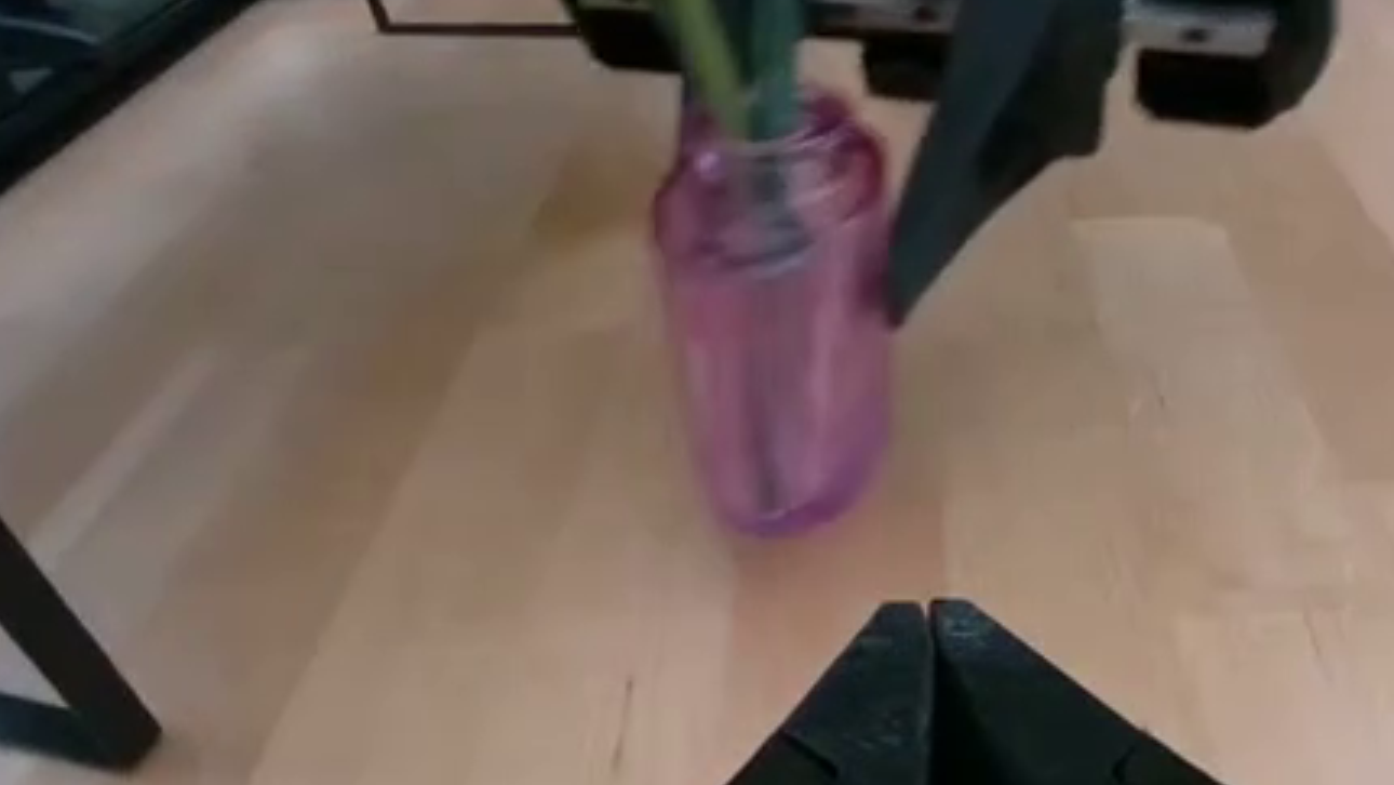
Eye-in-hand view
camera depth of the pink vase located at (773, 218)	20 centimetres
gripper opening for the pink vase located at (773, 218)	4 centimetres
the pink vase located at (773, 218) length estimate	8 centimetres
